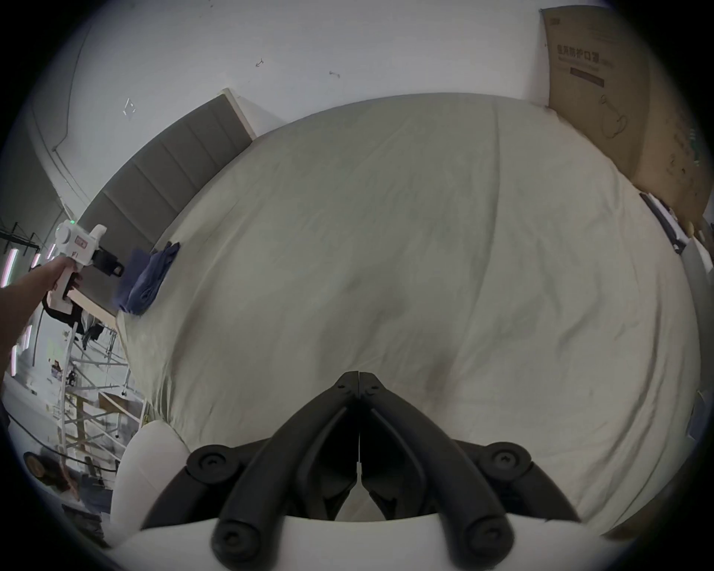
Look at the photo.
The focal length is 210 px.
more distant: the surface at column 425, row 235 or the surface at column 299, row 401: the surface at column 425, row 235
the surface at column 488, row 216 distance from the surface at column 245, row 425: 0.33 m
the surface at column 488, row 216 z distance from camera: 0.20 m
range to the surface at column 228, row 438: 0.15 m
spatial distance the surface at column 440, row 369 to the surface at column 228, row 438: 0.21 m
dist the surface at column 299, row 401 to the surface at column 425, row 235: 0.20 m
